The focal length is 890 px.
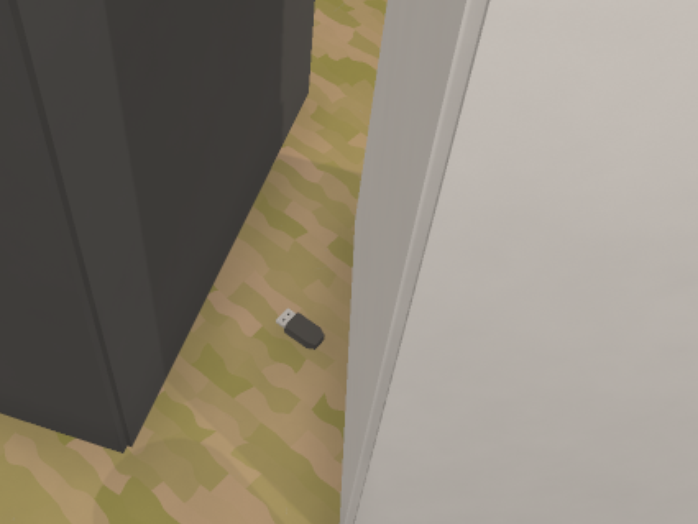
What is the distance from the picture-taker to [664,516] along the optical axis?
50.3 cm

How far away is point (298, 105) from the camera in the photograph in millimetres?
787

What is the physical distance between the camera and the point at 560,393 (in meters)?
0.387

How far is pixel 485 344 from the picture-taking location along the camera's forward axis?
1.167 feet

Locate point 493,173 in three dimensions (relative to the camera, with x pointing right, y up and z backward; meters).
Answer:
(0.045, 0.027, -0.272)

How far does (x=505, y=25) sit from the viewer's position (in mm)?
225

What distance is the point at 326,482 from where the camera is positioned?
60.5 centimetres

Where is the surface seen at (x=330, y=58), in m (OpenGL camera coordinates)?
(-0.016, 0.194, -0.844)

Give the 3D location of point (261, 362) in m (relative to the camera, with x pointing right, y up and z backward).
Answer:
(-0.062, -0.072, -0.653)

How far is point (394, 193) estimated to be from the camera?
0.384 m

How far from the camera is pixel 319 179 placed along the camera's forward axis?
0.756 metres

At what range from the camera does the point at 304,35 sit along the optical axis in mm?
730
